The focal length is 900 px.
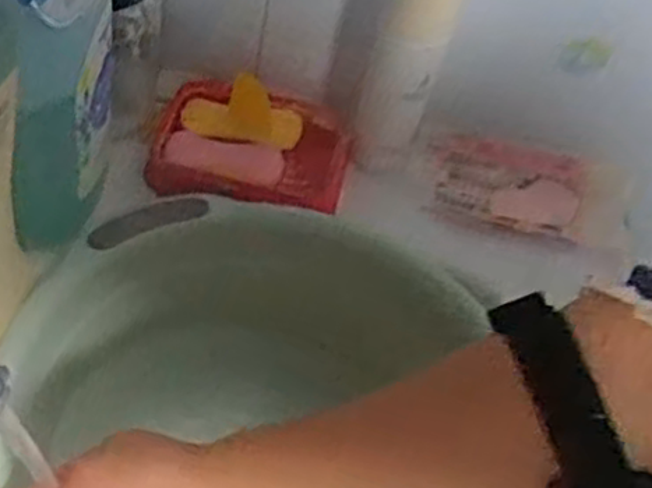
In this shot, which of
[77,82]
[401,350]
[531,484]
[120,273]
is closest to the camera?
[531,484]

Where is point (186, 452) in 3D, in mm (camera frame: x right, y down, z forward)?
(-60, 90, 384)

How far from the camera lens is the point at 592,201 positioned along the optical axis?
0.692m

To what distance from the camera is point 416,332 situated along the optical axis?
614 millimetres

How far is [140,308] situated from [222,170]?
0.117 metres

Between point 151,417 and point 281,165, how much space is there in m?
0.201

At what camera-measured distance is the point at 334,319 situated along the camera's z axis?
61.5cm

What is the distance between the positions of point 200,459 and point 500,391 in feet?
0.395

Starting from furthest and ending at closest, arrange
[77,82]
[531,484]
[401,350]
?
[401,350] → [77,82] → [531,484]

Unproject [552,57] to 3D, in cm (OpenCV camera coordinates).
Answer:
(14.7, -12.7, 66.5)

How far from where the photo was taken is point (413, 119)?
647 millimetres

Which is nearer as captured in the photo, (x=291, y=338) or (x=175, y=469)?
(x=175, y=469)

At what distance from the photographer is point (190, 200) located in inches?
23.22

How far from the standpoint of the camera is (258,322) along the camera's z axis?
624 mm

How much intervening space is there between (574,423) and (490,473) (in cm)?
4.8

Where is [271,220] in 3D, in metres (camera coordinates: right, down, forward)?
(-0.035, -0.014, 0.573)

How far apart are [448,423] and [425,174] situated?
37.9cm

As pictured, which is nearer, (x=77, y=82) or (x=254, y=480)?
(x=254, y=480)

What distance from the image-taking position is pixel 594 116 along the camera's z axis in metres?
0.691

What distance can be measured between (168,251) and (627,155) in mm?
340

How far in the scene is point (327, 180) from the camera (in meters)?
0.654

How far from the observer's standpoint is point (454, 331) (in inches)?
24.05

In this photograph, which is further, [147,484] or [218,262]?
[218,262]
